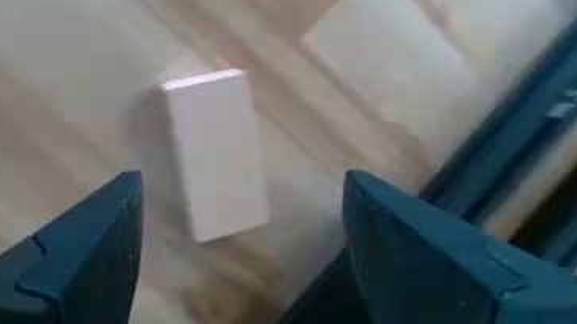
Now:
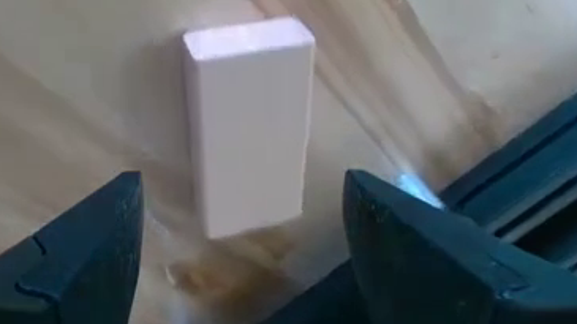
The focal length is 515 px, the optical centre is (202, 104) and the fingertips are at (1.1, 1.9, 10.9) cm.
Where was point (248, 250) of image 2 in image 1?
[242, 275]
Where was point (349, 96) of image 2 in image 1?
[294, 132]
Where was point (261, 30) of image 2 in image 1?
[211, 75]
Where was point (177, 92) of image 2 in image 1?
[162, 129]
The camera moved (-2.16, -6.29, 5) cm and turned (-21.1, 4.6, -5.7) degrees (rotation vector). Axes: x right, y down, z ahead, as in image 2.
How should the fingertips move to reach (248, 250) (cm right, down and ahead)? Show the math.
Match in image 1: (242, 275)
Lens distortion: small
Corrected for the turn = (242, 275) rotated by (21.1, -4.6, 5.7) degrees = (192, 80)
Shift in y = 80 - 250 = -170 px
Pixels from centre = 80 - 104 = -24 px
Depth = (focal length · move down - pixels from centre · move ahead) / shift = (515 · (-6.29) - (-24) · 5) / (-170) = (-3239.35 - (-120)) / (-170) = -3119.35 / (-170) = 18.3 cm
Right of the camera = (x - centre x) · depth / focal length = (248 - 202) · 18.3 / 515 = 1.6 cm
Down from the camera = (y - centre y) · depth / focal length = (250 - 104) · 18.3 / 515 = 5.2 cm
From the fingertips = (right, down, depth) - fingertips = (1.6, 5.2, 18.3) - (1.1, 1.9, 10.9) = (0.5, 3.3, 7.4) cm
If I closed now, would that point be between the fingertips? no
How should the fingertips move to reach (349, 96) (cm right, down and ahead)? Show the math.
Match in image 1: (294, 132)
Lens distortion: small
Corrected for the turn = (294, 132) rotated by (21.1, -4.6, 5.7) degrees = (261, -55)
Shift in y = -55 - 96 = -151 px
Pixels from centre = -55 - 104 = -159 px
Depth = (focal length · move down - pixels from centre · move ahead) / shift = (515 · (-6.29) - (-159) · 5) / (-151) = (-3239.35 - (-795)) / (-151) = -2444.35 / (-151) = 16.2 cm
Right of the camera = (x - centre x) · depth / focal length = (349 - 202) · 16.2 / 515 = 4.6 cm
Down from the camera = (y - centre y) · depth / focal length = (96 - 104) · 16.2 / 515 = -0.3 cm
From the fingertips = (right, down, depth) - fingertips = (4.6, -0.3, 16.2) - (1.1, 1.9, 10.9) = (3.5, -2.2, 5.3) cm
If I closed now, would that point be between the fingertips? no
